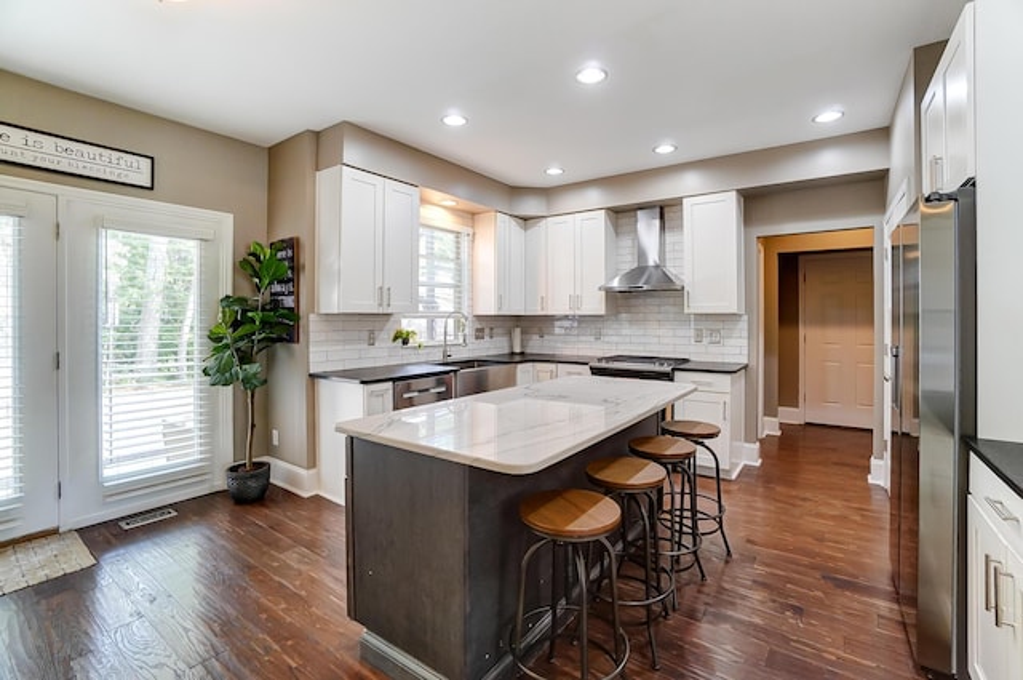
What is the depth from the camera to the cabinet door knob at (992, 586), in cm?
143.3
